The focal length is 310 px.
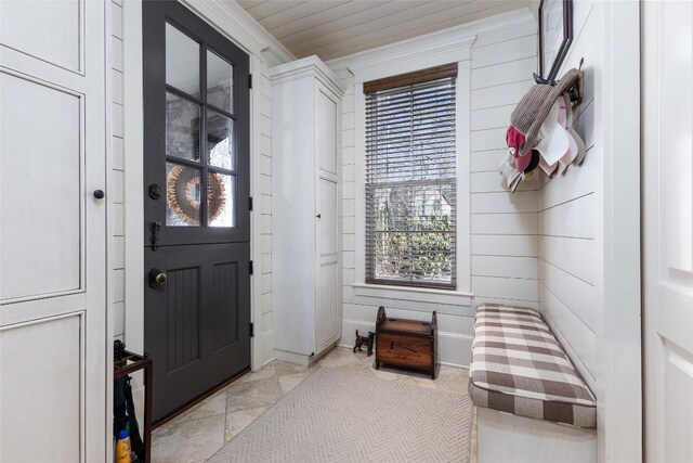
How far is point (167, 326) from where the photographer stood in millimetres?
1767

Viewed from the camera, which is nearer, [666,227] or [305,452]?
[666,227]

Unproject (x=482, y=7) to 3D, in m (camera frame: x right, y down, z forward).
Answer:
(0.99, -1.64, 2.27)

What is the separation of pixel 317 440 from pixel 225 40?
258cm

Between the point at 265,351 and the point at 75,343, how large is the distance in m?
1.63

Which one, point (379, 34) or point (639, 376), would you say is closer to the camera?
point (639, 376)

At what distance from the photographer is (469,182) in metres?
2.48

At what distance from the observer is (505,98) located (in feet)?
7.77

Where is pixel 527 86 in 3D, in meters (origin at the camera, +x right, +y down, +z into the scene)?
(1.35, -1.08, 2.31)

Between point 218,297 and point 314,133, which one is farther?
point 314,133

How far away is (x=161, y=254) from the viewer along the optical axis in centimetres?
173

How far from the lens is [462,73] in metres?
2.49

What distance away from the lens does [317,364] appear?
2.52 m

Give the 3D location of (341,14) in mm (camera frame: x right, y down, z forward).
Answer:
(-37, -1628, 2334)

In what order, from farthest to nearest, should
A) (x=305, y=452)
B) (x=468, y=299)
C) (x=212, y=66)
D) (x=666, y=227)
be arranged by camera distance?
(x=468, y=299)
(x=212, y=66)
(x=305, y=452)
(x=666, y=227)

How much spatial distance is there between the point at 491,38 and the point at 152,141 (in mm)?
2505

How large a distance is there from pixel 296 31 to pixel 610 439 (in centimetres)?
302

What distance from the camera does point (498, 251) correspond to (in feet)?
7.90

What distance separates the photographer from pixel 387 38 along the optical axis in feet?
8.68

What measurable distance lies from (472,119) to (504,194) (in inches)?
25.3

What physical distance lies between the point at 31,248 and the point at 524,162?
1.96 m

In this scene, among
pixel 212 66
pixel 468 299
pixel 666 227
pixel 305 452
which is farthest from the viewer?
pixel 468 299

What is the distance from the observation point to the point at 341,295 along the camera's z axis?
292cm
